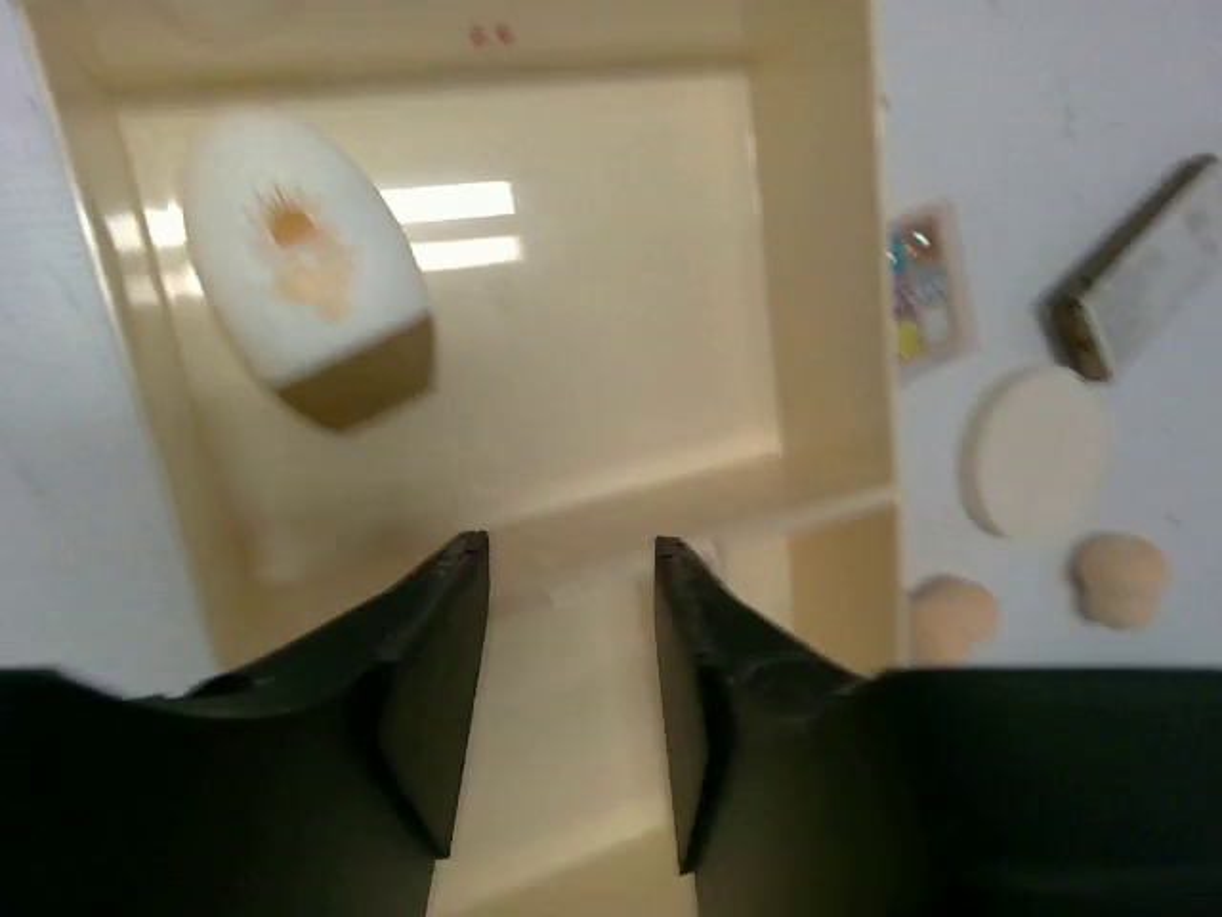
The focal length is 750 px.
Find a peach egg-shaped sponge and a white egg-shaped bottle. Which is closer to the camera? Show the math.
Peach egg-shaped sponge: at (1121, 572), depth ≈ 39.3 cm
White egg-shaped bottle: at (312, 277), depth ≈ 22.1 cm
Depths: 22.1 < 39.3
Closer: white egg-shaped bottle
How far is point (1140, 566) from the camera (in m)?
0.391
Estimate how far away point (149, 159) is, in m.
0.220
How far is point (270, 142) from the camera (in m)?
0.219
